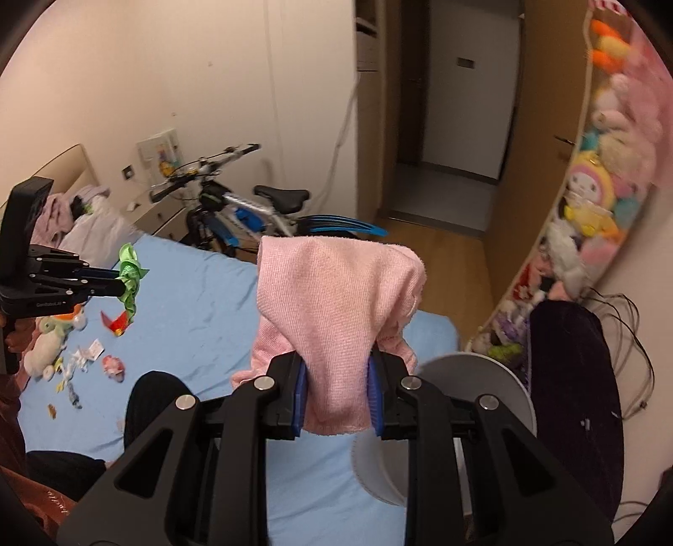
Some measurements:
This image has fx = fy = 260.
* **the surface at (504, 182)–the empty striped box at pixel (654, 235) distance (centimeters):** no empty striped box visible
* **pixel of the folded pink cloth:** (337, 303)
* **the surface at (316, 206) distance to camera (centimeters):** 136
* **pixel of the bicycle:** (253, 210)
